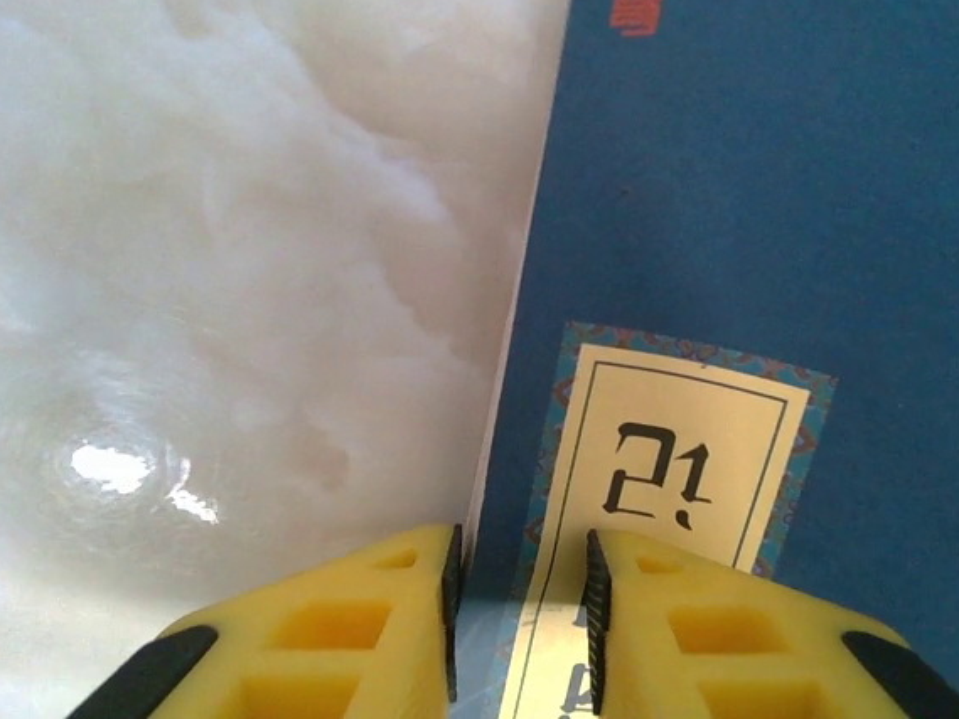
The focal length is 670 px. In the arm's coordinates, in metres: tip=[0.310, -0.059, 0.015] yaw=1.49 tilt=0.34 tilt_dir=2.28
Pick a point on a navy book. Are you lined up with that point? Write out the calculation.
Navy book: at (804, 164)
Where the gripper would land: (528, 562)
Gap right in the image ≈ 0.035 m
Gap up in the image ≈ 0.055 m
Image right, in the arm's axes = (cos(yaw), sin(yaw)) = (cos(1.49), sin(1.49)) = (0.081, 0.997)
Image up, in the arm's axes = (-sin(yaw), cos(yaw)) = (-0.997, 0.081)
Move = gap right * image right + gap up * image up = 0.035 * (0.081, 0.997) + 0.055 * (-0.997, 0.081) = (-0.052, 0.039) m
Target = tip + move = (0.310, -0.059) + (-0.052, 0.039) = (0.258, -0.020) m
Distance to move = sqrt((-0.052)^2 + 0.039^2) = 0.065 m
Lined up (within 0.02 m)? 0.065 >= 0.02, so no
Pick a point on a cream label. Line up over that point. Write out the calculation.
Cream label: at (685, 452)
Where the gripper would land: (528, 562)
Gap right in the image ≈ 0.020 m
Gap up in the image ≈ 0.017 m
Image right, in the arm's axes = (cos(yaw), sin(yaw)) = (cos(1.49), sin(1.49)) = (0.081, 0.997)
Image up, in the arm's axes = (-sin(yaw), cos(yaw)) = (-0.997, 0.081)
Move = gap right * image right + gap up * image up = 0.020 * (0.081, 0.997) + 0.017 * (-0.997, 0.081) = (-0.015, 0.021) m
Target = tip + move = (0.310, -0.059) + (-0.015, 0.021) = (0.295, -0.038) m
Distance to move = sqrt((-0.015)^2 + 0.021^2) = 0.026 m
Lined up before the move (within 0.02 m)? 0.026 >= 0.02, so no
